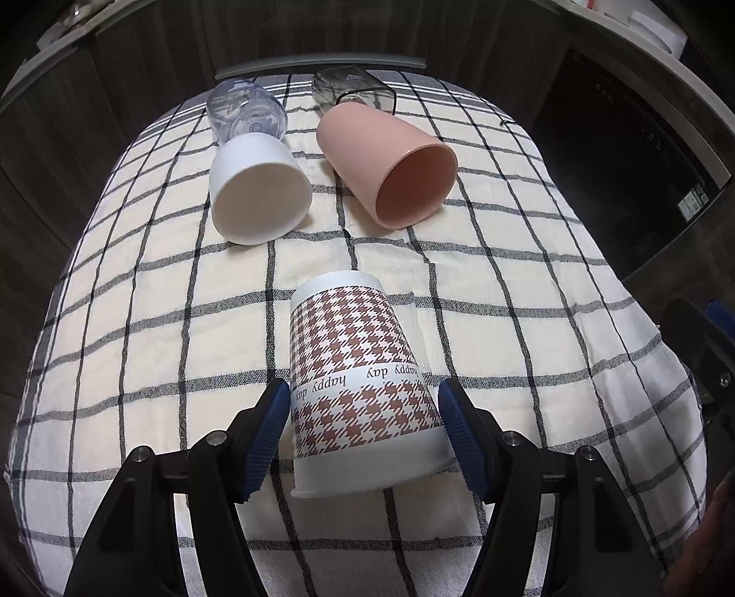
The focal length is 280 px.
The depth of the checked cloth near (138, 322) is 0.16 meters.
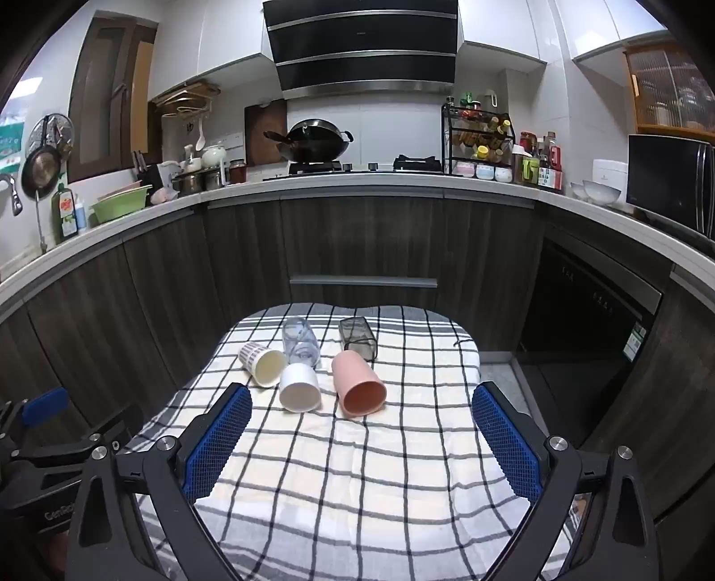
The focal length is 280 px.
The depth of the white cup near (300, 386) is 0.41 meters.
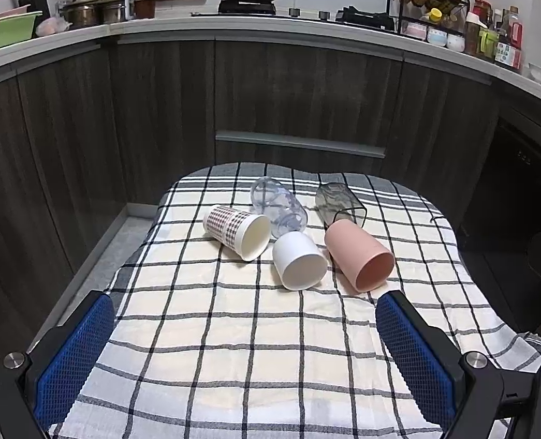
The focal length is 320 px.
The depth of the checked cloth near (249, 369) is 0.33 meters.
